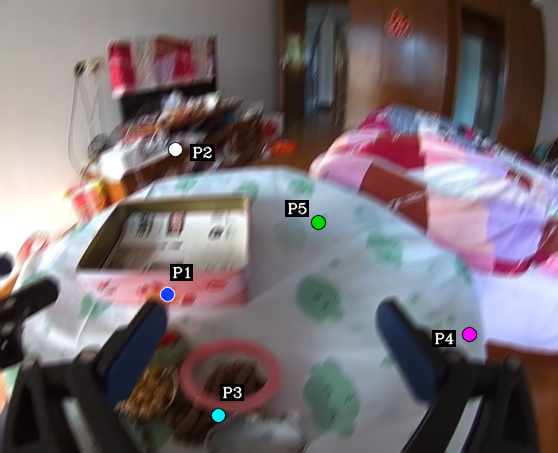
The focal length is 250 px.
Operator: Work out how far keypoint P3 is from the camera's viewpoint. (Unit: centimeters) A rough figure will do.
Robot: 13 cm.
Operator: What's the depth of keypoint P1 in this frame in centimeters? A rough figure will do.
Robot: 22 cm.
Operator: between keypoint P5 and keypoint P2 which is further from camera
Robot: Keypoint P2.
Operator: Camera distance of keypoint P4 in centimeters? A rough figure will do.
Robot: 18 cm.
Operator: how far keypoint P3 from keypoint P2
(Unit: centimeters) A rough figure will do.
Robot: 136 cm.
